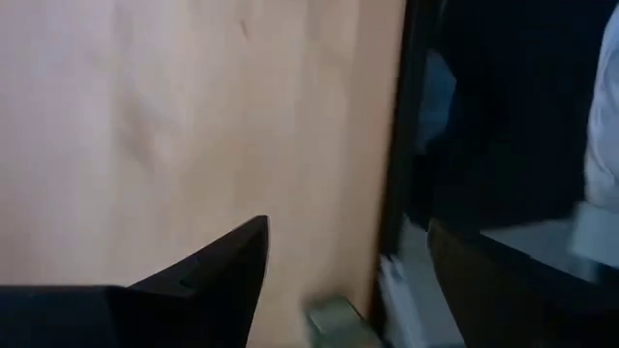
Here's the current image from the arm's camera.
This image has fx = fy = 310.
Q: Which one's further back, the surface at [327, 126] or the surface at [110, 182]?
A: The surface at [327, 126] sits farther back.
Q: Give me the range from the camera to the surface at [452, 75].
A: Close to 31.9cm.
Q: How much farther into the scene does the surface at [378, 155] lie than the surface at [209, 272]?
A: Estimated 24.3cm.
Q: For the log: distance between the surface at [378, 155] and the surface at [111, 63]?
A: They're about 23.9cm apart.
